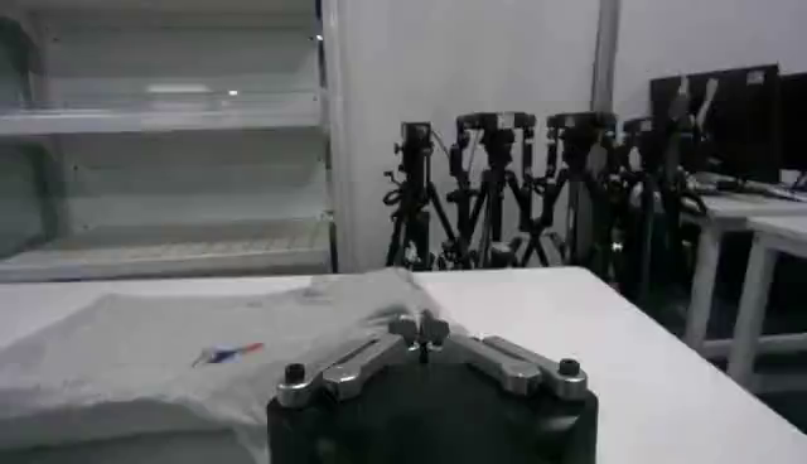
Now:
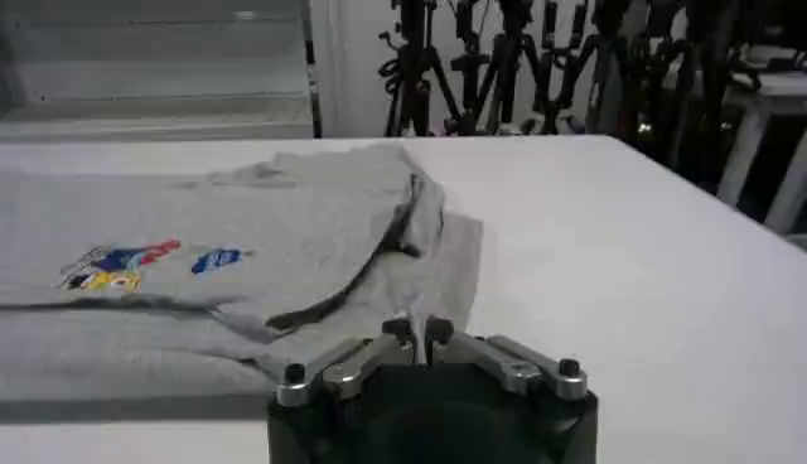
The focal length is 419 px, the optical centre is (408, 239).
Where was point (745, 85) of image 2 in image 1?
[694, 208]
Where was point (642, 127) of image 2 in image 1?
[614, 246]
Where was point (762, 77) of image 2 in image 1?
[706, 202]
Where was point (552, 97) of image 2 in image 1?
[535, 218]
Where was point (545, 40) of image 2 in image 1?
[524, 173]
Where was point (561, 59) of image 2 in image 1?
[540, 187]
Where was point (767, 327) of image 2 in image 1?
[691, 434]
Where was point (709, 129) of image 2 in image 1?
[673, 244]
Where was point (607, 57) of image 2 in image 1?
[577, 187]
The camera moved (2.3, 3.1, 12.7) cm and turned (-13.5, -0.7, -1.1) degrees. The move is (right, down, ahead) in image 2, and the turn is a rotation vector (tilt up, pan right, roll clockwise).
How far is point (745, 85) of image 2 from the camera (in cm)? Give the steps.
Same point in image 1: (694, 208)
Lens distortion: small
Corrected for the turn = (694, 208) rotated by (13.5, 0.7, 1.1) degrees = (716, 110)
Shift in x = 716 - 745 = -29 px
Pixels from centre = 716 - 408 = 308 px
Depth = (focal length · move right - pixels from centre · move ahead) / shift = (419 · 2.3 - 308 · 12.7) / (-29) = (963.7 - 3911.6) / (-29) = -2947.9 / (-29) = 101.7 cm
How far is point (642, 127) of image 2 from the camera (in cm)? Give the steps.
Same point in image 1: (614, 246)
Lens distortion: small
Corrected for the turn = (614, 246) rotated by (13.5, 0.7, 1.1) degrees = (626, 150)
Shift in y = 150 - 127 = 23 px
Pixels from centre = 150 - 239 = -89 px
Depth = (focal length · move down - pixels from centre · move ahead) / shift = (419 · 3.1 - (-89) · 12.7) / 23 = (1298.9 - (-1130.3)) / 23 = 2429.2 / 23 = 105.6 cm
